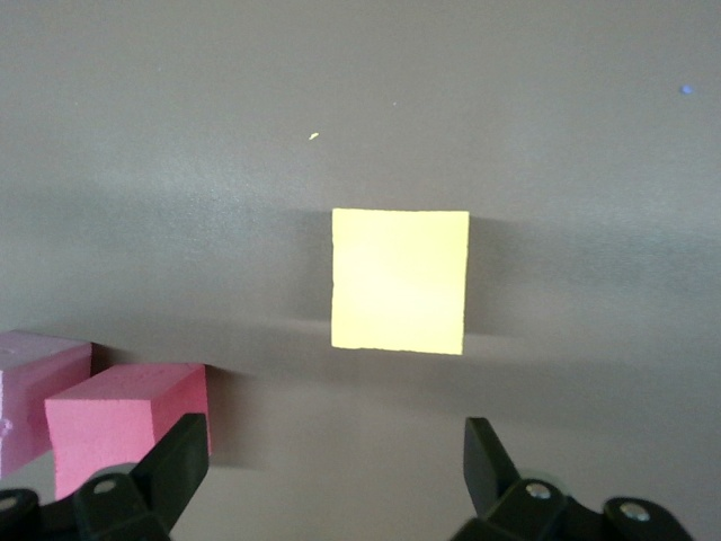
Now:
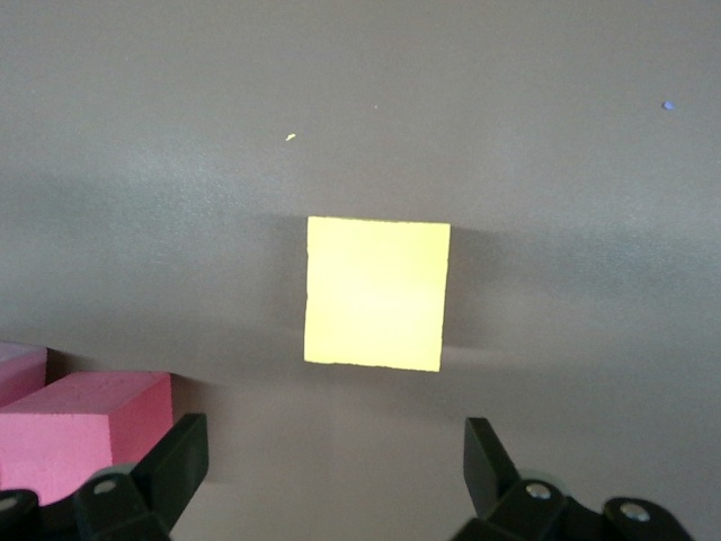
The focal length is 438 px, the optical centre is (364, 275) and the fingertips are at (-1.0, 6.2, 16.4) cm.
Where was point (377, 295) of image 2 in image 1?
[400, 282]
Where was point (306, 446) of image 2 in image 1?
[335, 433]
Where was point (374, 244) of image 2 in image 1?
[396, 233]
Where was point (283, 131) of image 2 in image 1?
[306, 130]
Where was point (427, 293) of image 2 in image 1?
[448, 279]
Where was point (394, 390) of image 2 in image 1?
[419, 377]
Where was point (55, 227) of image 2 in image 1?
[97, 228]
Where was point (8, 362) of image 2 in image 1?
[57, 355]
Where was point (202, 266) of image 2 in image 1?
[232, 262]
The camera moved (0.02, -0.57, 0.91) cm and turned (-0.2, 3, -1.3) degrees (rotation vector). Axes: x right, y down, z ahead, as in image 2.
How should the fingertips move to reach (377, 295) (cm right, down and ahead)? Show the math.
Match in image 1: (400, 282)
Lens distortion: small
With the camera's turn undone = (400, 282) rotated by (0.2, -3, 1.3) degrees = (377, 281)
Parallax in y = 281 - 295 = -14 px
Pixels from centre = 281 - 275 = 6 px
Depth = (focal length * move down - pixels from centre * move ahead) / parallax = (438 * (-0.57) - 6 * 0.91) / (-14) = (-249.66 - 5.46) / (-14) = -255.12 / (-14) = 18.2 cm
Right of the camera = (x - centre x) * depth / focal length = (377 - 364) * 18.2 / 438 = 0.5 cm
Down from the camera = (y - centre y) * depth / focal length = (295 - 275) * 18.2 / 438 = 0.8 cm
From the fingertips = (right, down, depth) - fingertips = (0.5, 0.8, 18.2) - (-1.0, 6.2, 16.4) = (1.5, -5.4, 1.8) cm
Between the fingers? no
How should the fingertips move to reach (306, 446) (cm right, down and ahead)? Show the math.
Match in image 1: (335, 433)
Lens distortion: small
With the camera's turn undone = (335, 433) rotated by (0.2, -3, 1.3) degrees = (308, 431)
Parallax in y = 431 - 446 = -15 px
Pixels from centre = 431 - 275 = 156 px
Depth = (focal length * move down - pixels from centre * move ahead) / parallax = (438 * (-0.57) - 156 * 0.91) / (-15) = (-249.66 - 141.96) / (-15) = -391.62 / (-15) = 26.1 cm
Right of the camera = (x - centre x) * depth / focal length = (306 - 364) * 26.1 / 438 = -3.5 cm
Down from the camera = (y - centre y) * depth / focal length = (446 - 275) * 26.1 / 438 = 10.2 cm
From the fingertips = (right, down, depth) - fingertips = (-3.5, 10.2, 26.1) - (-1.0, 6.2, 16.4) = (-2.5, 4.0, 9.7) cm
Between the fingers? no
